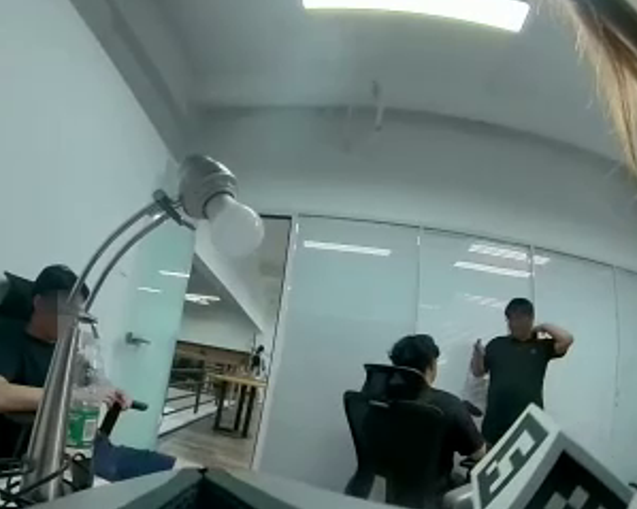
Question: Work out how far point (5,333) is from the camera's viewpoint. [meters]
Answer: 0.70

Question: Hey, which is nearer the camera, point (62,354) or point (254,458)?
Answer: point (62,354)

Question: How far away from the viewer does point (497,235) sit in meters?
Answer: 3.10

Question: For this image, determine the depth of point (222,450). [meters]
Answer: 2.97

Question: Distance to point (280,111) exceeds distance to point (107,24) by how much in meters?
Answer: 1.77

